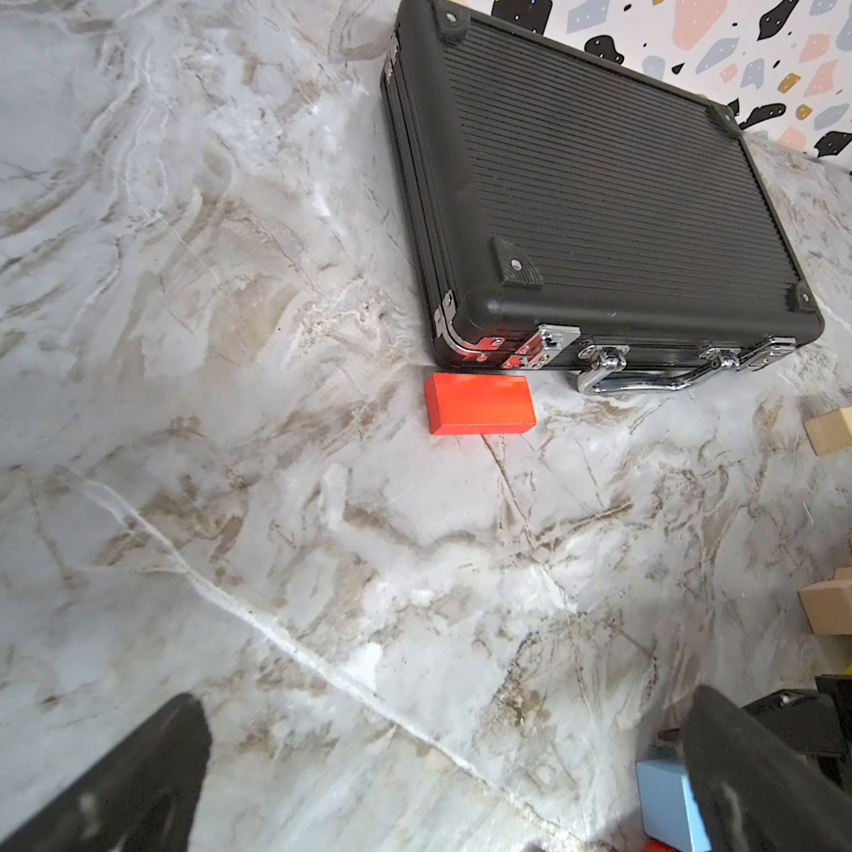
Query: Moving the ribbed black case seen at (588,205) away from the photo's centre by pushing: which side is the pusher on, right or left?
Result: Left
Query: To put the ribbed black case seen at (588,205) at the image centre by sliding the object itself, should it move left or right?
Result: Left
